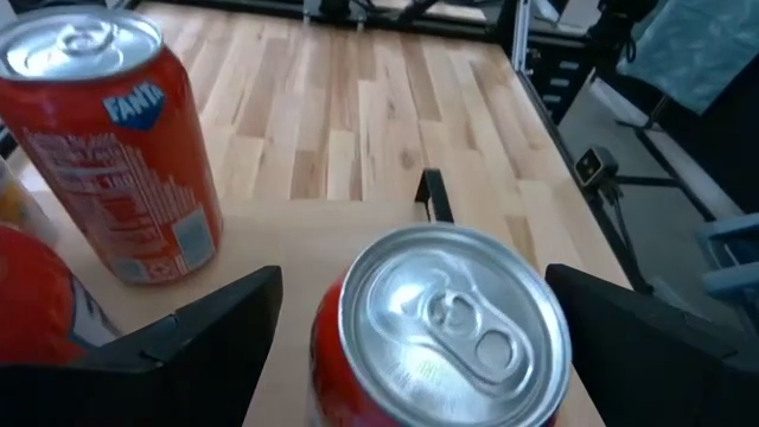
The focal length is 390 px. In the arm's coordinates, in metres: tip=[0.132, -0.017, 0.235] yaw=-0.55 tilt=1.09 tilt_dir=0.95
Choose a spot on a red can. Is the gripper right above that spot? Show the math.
Red can: pixel (56, 324)
Spot straight below the gripper: (417, 283)
Error right in the image ≈ -0.090 m
Error up in the image ≈ -0.018 m
Image right, in the arm's axes = (cos(yaw), sin(yaw)) = (cos(-0.55), sin(-0.55)) = (0.853, -0.523)
Image up, in the arm's axes = (-sin(yaw), cos(yaw)) = (0.523, 0.853)
Move = error right · image right + error up · image up = -0.090 · (0.853, -0.523) + (-0.018) · (0.523, 0.853) = (-0.086, 0.032) m
Goal = tip + move = (0.132, -0.017) + (-0.086, 0.032) = (0.046, 0.015) m
Length of the move = √((-0.086)² + 0.032²) = 0.092 m
Lined up (within 0.02 m)? 0.092 ≥ 0.02, so no
